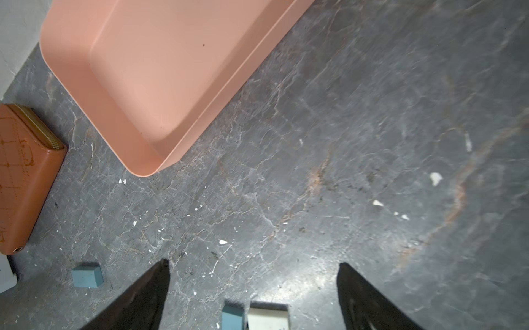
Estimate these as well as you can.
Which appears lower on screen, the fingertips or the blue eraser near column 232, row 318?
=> the blue eraser near column 232, row 318
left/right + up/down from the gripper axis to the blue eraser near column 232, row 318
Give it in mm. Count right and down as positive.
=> [-27, 156]
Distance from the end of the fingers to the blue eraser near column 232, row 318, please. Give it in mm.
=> 167
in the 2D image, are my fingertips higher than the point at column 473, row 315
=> yes
